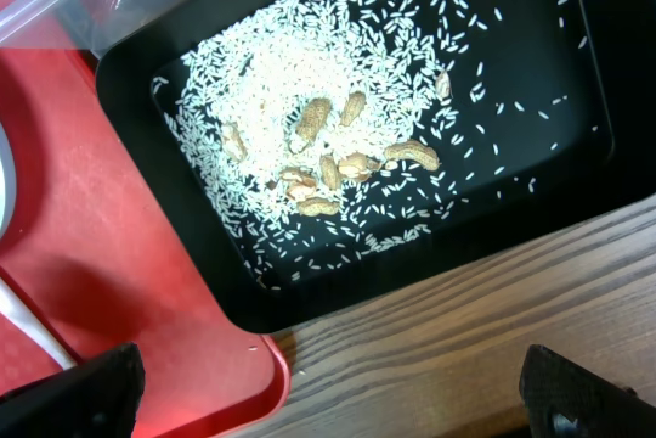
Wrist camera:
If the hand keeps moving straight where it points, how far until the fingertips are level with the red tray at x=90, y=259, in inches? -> Approx. 6.9 in.
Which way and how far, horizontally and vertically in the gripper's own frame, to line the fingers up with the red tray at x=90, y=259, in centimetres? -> The gripper should go 17.9 cm to the left and 7.6 cm down.
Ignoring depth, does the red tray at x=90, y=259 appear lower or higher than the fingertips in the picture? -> The red tray at x=90, y=259 is higher in the picture.
